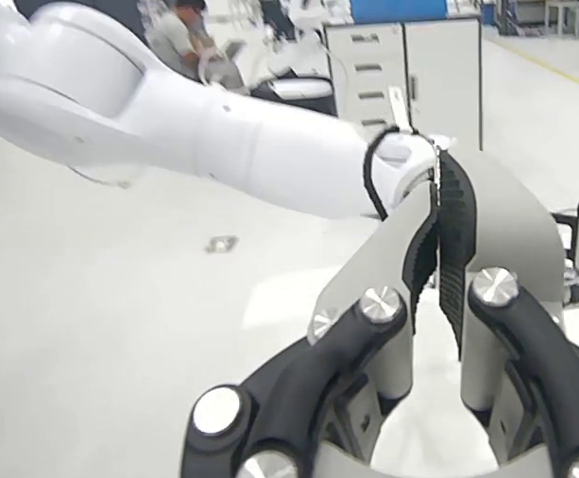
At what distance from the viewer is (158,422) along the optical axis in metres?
1.438

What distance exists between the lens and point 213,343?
1674 mm

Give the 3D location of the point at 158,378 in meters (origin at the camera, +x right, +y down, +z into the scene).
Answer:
(-0.384, 0.425, 1.594)

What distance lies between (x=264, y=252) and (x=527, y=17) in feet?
18.245

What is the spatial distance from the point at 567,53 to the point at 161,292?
5.604 m

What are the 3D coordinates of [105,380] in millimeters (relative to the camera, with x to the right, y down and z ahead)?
(-552, 434, 1642)

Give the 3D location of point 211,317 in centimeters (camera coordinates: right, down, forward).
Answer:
(-25.8, 27.8, 179.0)

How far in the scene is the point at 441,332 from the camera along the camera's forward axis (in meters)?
0.489

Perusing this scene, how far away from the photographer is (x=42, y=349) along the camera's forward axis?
1.860 meters

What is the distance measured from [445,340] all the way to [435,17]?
5.961ft

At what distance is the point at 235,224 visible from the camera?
7.848 feet

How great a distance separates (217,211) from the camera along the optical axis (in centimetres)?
257.8

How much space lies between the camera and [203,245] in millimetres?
2281

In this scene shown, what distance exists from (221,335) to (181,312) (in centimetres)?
23.9

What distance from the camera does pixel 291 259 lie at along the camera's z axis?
1994 millimetres

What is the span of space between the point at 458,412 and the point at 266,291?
1.052ft

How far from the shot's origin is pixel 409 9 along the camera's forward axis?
73.04 inches
